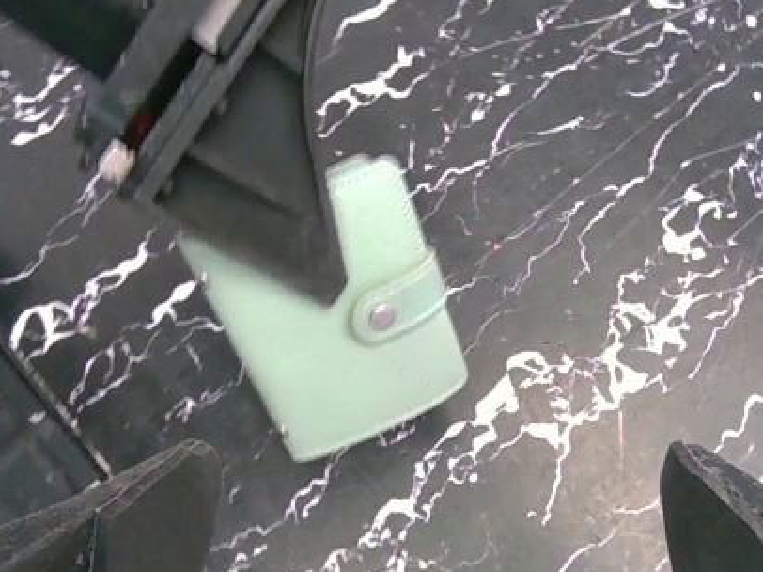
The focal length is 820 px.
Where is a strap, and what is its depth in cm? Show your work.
Pixel: (397, 303)
Endpoints: (353, 332), (442, 279)
Size in pixels = √((442 − 353)² + (332 − 279)²) = 104 px
Real size ≈ 4.0 cm
Depth = focal length × real size / size in pixels = 820 × 4.0 / 104 = 31.5 cm
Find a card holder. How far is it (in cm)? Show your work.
Pixel: (358, 360)
Endpoints: (237, 355), (436, 263)
Size in pixels = √((436 − 237)² + (355 − 263)²) = 219 px
Real size ≈ 8.1 cm
Depth = focal length × real size / size in pixels = 820 × 8.1 / 219 = 30.3 cm
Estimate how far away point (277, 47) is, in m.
0.244
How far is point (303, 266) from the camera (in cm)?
28.4
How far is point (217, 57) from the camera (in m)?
0.233
